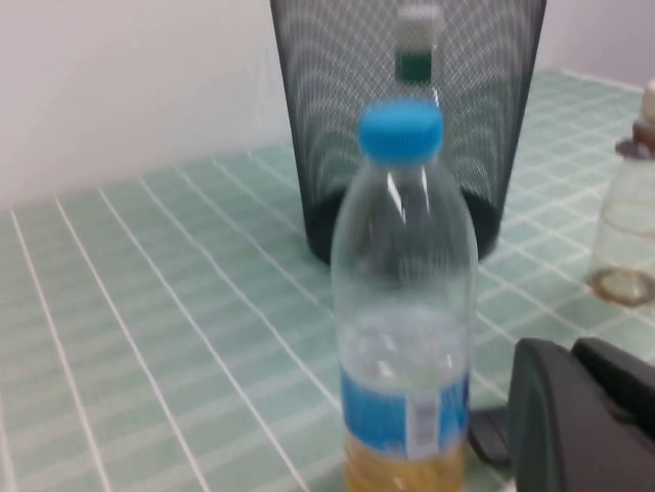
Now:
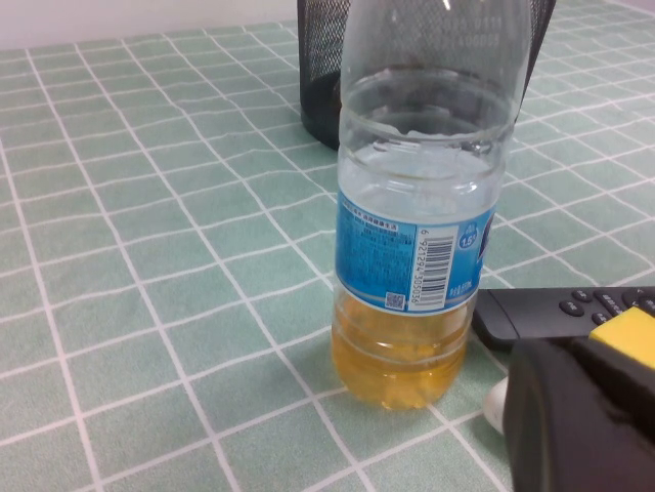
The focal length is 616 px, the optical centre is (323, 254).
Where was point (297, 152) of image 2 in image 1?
[307, 276]
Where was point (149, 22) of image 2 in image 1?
[165, 159]
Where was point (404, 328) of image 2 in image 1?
[406, 469]
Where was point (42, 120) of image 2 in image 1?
[78, 271]
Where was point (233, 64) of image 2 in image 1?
[243, 191]
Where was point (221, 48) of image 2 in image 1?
[231, 176]
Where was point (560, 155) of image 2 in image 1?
[544, 253]
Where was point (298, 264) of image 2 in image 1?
[315, 395]
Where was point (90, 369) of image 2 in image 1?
out of view
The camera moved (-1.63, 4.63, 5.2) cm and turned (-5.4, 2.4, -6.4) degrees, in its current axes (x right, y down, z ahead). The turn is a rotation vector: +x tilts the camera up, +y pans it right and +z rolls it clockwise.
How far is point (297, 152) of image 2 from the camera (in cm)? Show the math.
Same point in image 1: (307, 276)
Lens distortion: small
Without the rotation = (307, 276) rotated by (5.4, -2.4, 6.4) degrees = (282, 215)
Disparity in y = 215 - 152 = 63 px
Pixels from centre = 215 - 254 = -39 px
Depth = (focal length × move down - pixels from centre × move ahead) / disparity = (616 × 4.63 - (-39) × 5.2) / 63 = (2852.08 - (-202.8)) / 63 = 3054.88 / 63 = 48.5 cm
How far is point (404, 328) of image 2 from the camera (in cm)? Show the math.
Same point in image 1: (406, 469)
Lens distortion: small
Without the rotation = (406, 469) rotated by (5.4, -2.4, 6.4) degrees = (357, 411)
Disparity in y = 411 - 328 = 83 px
Pixels from centre = 411 - 254 = 157 px
Depth = (focal length × move down - pixels from centre × move ahead) / disparity = (616 × 4.63 - 157 × 5.2) / 83 = (2852.08 - 816.4) / 83 = 2035.68 / 83 = 24.5 cm
